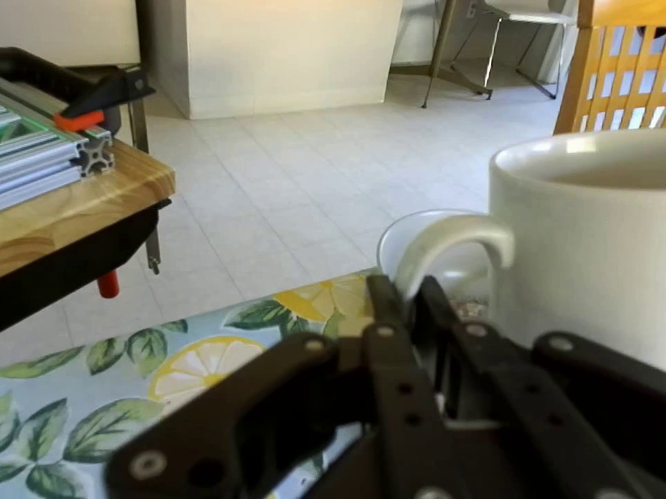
Prompt: How far from the camera would you say pixel x=69, y=213 is in feet?
Response: 1.3

Prompt: How far from the camera would you say pixel x=541, y=131 is in feet?
Response: 9.6

Prompt: How far from the camera would you say pixel x=46, y=257 is in feet?
Response: 1.4

Prompt: How far from the camera would you say pixel x=206, y=28 is in feet?
Response: 7.2

Prompt: How far from the camera would you say pixel x=535, y=59 is in feet?
Response: 12.5

Prompt: How far from the camera would you say pixel x=78, y=62 is in feet?
Response: 8.1

Prompt: depth from camera for pixel x=424, y=58
Answer in feet.
Response: 11.3

